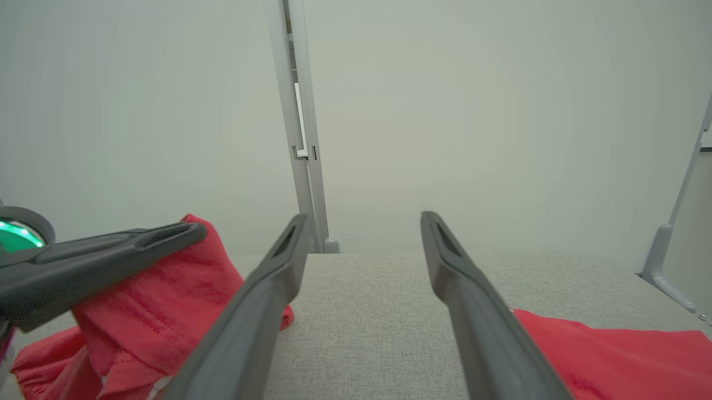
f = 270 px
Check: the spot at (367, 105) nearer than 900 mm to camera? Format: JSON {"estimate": true}
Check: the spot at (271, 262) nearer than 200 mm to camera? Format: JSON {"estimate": true}
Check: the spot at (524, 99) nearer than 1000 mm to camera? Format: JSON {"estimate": true}
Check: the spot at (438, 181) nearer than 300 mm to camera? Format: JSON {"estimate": false}
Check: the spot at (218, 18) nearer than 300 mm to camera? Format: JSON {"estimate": false}
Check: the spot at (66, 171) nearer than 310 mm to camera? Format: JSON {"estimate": false}
